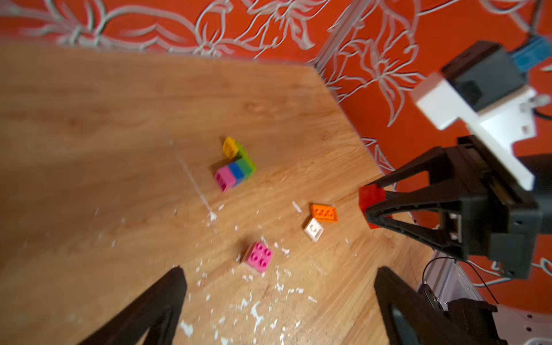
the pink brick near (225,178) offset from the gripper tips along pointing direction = 22.6 centimeters
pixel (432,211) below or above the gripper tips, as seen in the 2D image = above
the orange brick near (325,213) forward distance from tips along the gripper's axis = 27.8 centimeters
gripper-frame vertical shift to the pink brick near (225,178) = down by 7.9 centimeters
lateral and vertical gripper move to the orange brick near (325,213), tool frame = right by 10.2 centimeters; down by 19.3 centimeters
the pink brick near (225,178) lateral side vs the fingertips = left
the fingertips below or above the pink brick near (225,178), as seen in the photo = below
